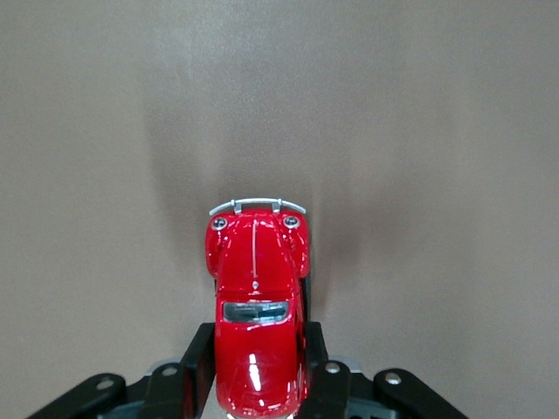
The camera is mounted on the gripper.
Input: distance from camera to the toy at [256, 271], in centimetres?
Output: 13 centimetres
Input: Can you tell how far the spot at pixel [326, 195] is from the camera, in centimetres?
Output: 16 centimetres
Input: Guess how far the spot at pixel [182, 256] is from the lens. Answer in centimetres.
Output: 16 centimetres
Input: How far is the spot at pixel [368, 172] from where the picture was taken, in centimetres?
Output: 15 centimetres
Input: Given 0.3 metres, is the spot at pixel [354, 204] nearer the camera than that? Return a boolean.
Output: true
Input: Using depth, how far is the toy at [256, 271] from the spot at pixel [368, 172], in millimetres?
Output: 67 millimetres
